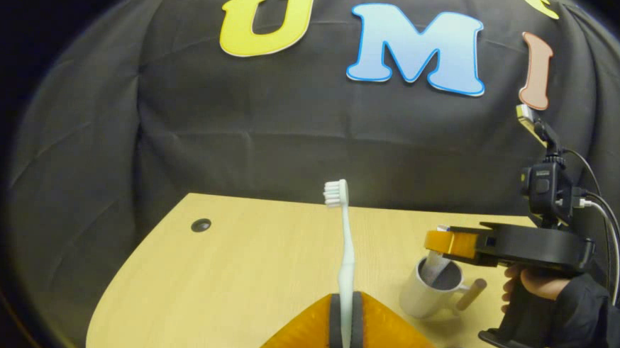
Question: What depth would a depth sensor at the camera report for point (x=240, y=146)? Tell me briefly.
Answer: The camera is 77.9 cm from point (x=240, y=146).

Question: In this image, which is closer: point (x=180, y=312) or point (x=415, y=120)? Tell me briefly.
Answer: Point (x=180, y=312), by the look of it.

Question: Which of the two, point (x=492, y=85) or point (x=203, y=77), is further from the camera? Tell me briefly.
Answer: It's point (x=203, y=77).

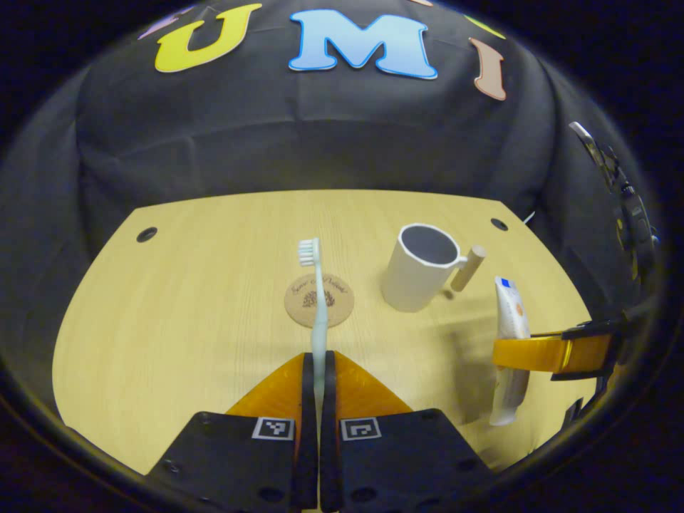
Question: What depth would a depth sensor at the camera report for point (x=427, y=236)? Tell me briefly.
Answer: The camera is 26.8 cm from point (x=427, y=236).

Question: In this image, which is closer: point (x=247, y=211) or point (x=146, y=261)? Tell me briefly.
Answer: Point (x=146, y=261), by the look of it.

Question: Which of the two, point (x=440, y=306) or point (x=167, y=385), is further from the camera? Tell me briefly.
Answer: It's point (x=440, y=306).

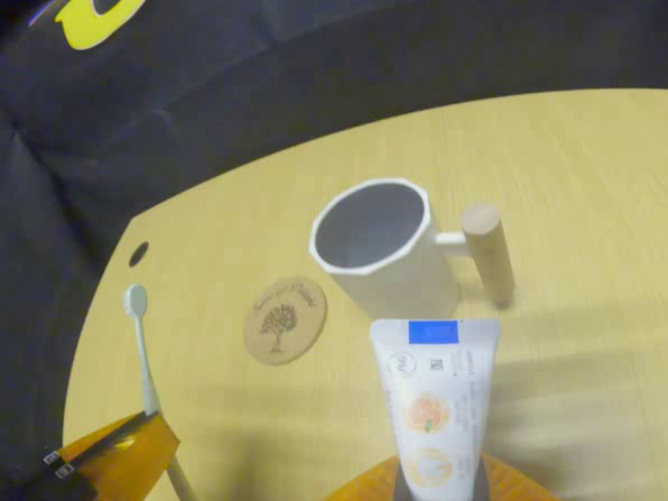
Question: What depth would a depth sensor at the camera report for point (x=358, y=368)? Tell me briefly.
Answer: The camera is 23.1 cm from point (x=358, y=368).

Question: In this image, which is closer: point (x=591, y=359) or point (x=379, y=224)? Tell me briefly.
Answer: Point (x=591, y=359), by the look of it.

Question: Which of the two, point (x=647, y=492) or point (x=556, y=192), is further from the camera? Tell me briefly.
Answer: It's point (x=556, y=192).

